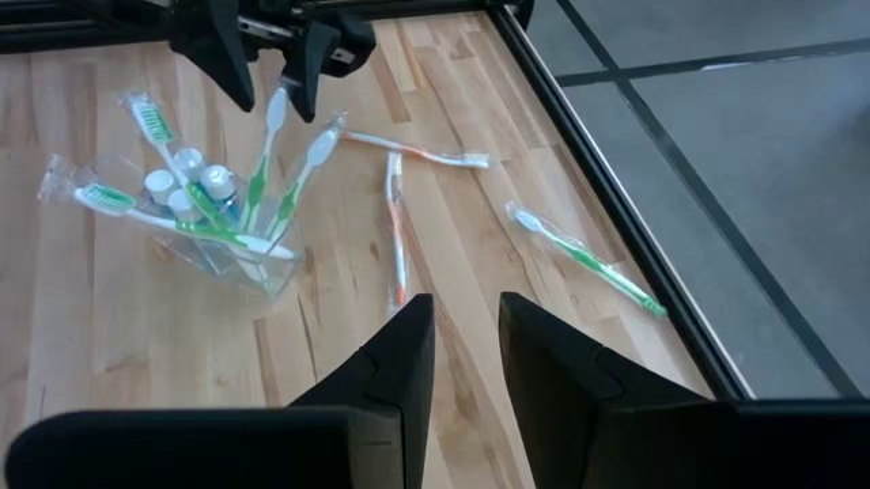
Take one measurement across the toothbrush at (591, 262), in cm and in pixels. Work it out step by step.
Real size: about 20.1 cm
Edges: (507, 205), (666, 312)
Apparent size = sqrt((666 - 507)^2 + (312 - 205)^2) = 192 px
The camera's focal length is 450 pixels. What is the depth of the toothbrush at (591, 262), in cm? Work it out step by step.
Distance from the camera = focal length * real size / apparent size = 450 * 20.1 / 192 = 47.1 cm
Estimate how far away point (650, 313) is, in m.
0.463
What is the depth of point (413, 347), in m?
0.077
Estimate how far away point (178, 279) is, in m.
0.419
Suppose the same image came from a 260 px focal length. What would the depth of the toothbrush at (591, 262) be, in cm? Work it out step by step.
Distance from the camera = focal length * real size / apparent size = 260 * 20.1 / 192 = 27.2 cm
